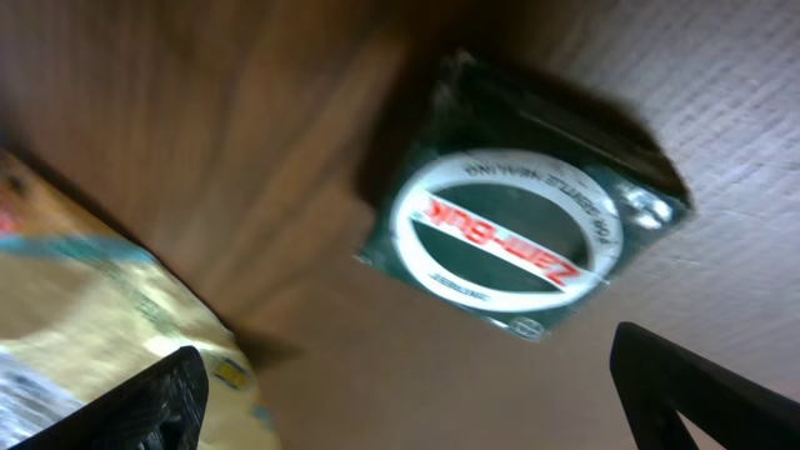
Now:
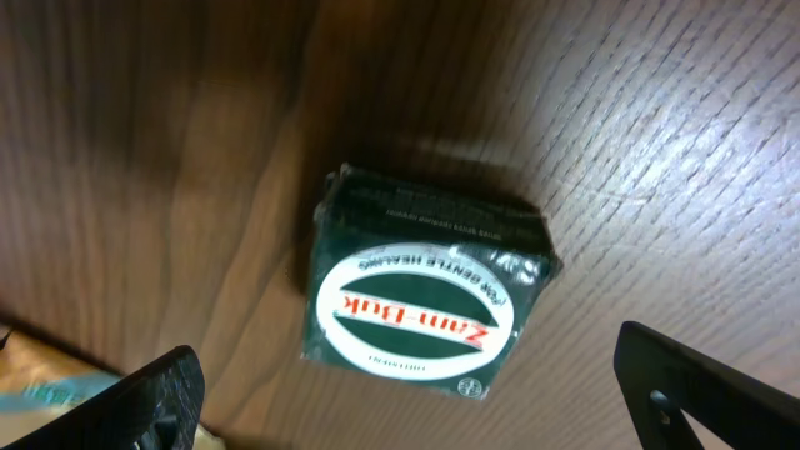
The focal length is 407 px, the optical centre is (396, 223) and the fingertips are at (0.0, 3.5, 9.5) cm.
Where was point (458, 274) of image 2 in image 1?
[576, 200]
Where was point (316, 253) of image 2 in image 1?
[422, 143]
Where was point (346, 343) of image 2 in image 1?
[414, 253]
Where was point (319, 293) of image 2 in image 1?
[409, 190]
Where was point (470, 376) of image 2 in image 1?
[534, 316]
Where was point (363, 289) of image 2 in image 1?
[458, 197]
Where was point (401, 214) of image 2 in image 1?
[535, 119]
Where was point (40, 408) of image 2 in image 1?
[60, 257]
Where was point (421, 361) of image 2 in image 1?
[487, 290]
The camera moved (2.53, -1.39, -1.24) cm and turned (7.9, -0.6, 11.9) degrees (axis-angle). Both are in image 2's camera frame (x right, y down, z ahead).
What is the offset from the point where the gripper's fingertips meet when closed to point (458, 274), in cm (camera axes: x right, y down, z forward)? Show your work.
Same point in image 1: (576, 200)
Lens distortion: small
Without the rotation = (576, 200) rotated by (-7.9, 0.6, -11.9) degrees = (577, 219)
Parallax in x = 577 - 458 = 119 px
Pixels from centre = 577 - 396 = 181 px
Depth = (focal length · move right - pixels from centre · move ahead) / parallax = (407 · 2.53 - 181 · (-1.24)) / 119 = (1029.71 - (-224.44)) / 119 = 1254.15 / 119 = 10.5 cm
Right of the camera = (x - centre x) · depth / focal length = (458 - 396) · 10.5 / 407 = 1.6 cm
Down from the camera = (y - centre y) · depth / focal length = (274 - 223) · 10.5 / 407 = 1.3 cm
From the fingertips = (right, down, depth) - fingertips = (1.6, 1.3, 10.5) - (0.0, 3.5, 9.5) = (1.6, -2.2, 1.0) cm
Would closing now pinch that exact spot? no
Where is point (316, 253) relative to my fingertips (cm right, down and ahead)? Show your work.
Same point in image 1: (422, 143)
Lens distortion: small
Without the rotation = (422, 143) rotated by (-7.9, 0.6, -11.9) degrees = (415, 196)
Parallax in x = 415 - 316 = 99 px
Pixels from centre = 415 - 396 = 19 px
Depth = (focal length · move right - pixels from centre · move ahead) / parallax = (407 · 2.53 - 19 · (-1.24)) / 99 = (1029.71 - (-23.56)) / 99 = 1053.27 / 99 = 10.6 cm
Right of the camera = (x - centre x) · depth / focal length = (316 - 396) · 10.6 / 407 = -2.1 cm
Down from the camera = (y - centre y) · depth / focal length = (253 - 223) · 10.6 / 407 = 0.8 cm
From the fingertips = (right, down, depth) - fingertips = (-2.1, 0.8, 10.6) - (0.0, 3.5, 9.5) = (-2.1, -2.7, 1.1) cm
Would closing now pinch that exact spot? no
